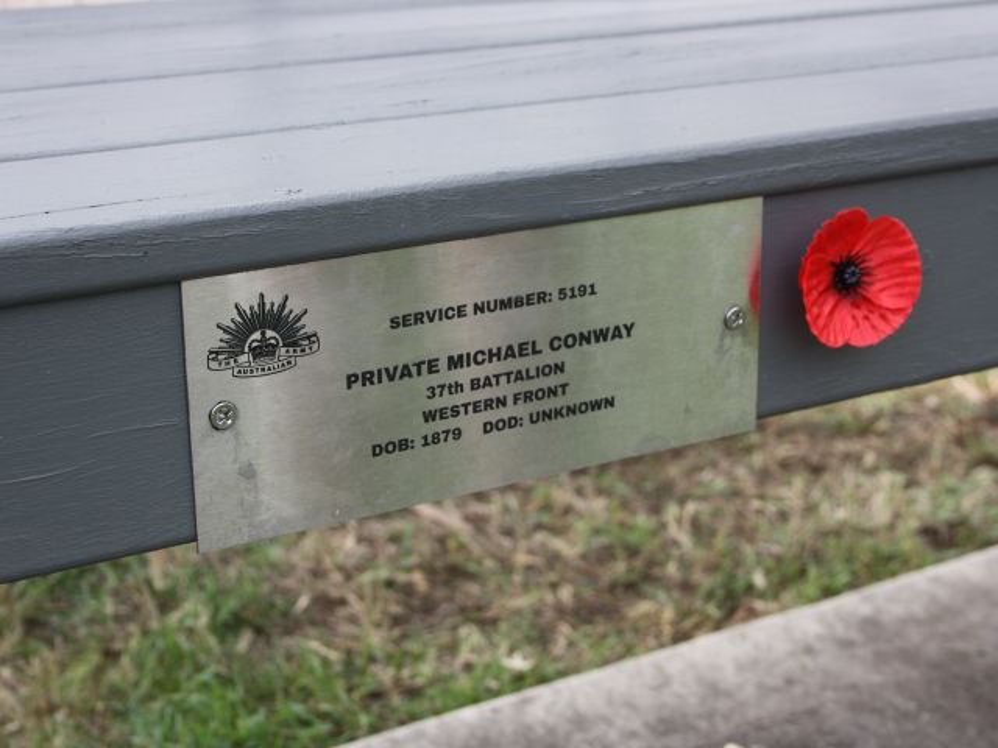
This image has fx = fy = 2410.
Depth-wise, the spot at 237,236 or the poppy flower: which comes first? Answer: the spot at 237,236
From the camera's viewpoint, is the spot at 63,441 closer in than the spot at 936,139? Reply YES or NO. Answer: YES
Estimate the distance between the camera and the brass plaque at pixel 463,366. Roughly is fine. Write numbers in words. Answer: sixty-one centimetres
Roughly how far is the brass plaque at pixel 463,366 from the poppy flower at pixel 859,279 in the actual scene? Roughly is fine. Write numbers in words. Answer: twelve centimetres
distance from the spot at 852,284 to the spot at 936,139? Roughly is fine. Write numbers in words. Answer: five centimetres
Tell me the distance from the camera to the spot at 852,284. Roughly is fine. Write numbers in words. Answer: sixty-five centimetres
